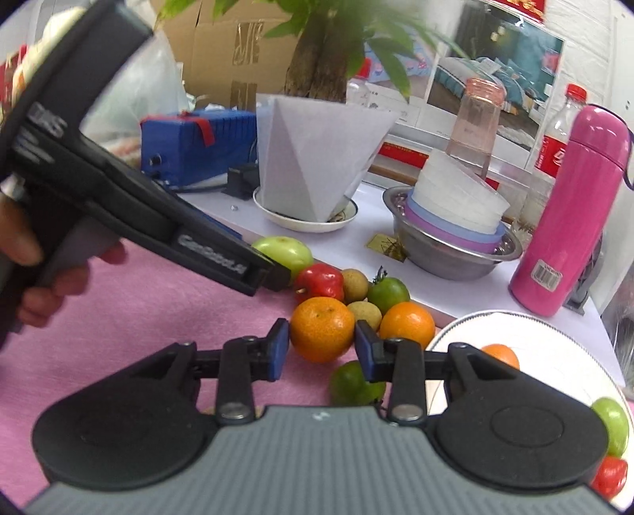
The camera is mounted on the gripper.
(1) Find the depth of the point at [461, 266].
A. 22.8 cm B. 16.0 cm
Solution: A
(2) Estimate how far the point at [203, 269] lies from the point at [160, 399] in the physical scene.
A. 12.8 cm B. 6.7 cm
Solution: B
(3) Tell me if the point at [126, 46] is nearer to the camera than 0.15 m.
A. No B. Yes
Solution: B
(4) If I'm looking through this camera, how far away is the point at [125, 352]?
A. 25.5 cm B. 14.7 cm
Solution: B
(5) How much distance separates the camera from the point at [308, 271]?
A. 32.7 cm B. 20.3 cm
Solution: B
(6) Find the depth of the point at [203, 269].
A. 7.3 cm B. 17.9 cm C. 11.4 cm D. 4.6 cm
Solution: C
